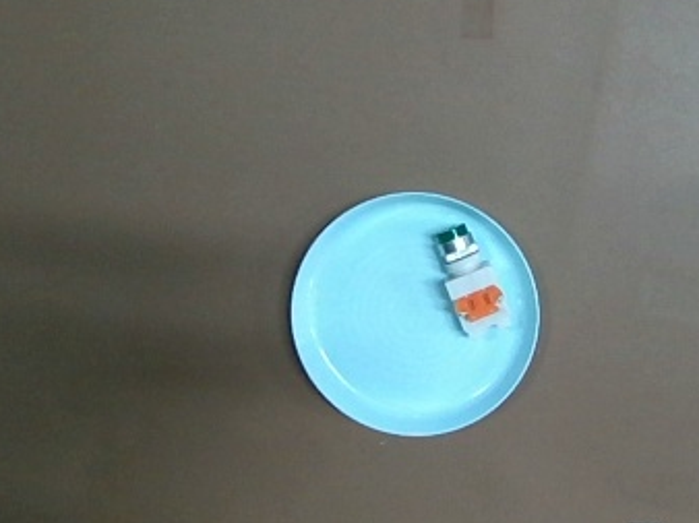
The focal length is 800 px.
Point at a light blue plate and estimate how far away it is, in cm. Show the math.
Location: (387, 352)
Edge pixels: (292, 314), (538, 314)
Size in pixels = 538 - 292 = 246 px
True size ≈ 18.4 cm
Distance from the camera = focal length * true size / size in pixels = 800 * 18.4 / 246 = 59.8 cm
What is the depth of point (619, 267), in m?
0.600
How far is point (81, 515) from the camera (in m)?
0.638
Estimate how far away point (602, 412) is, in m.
0.614
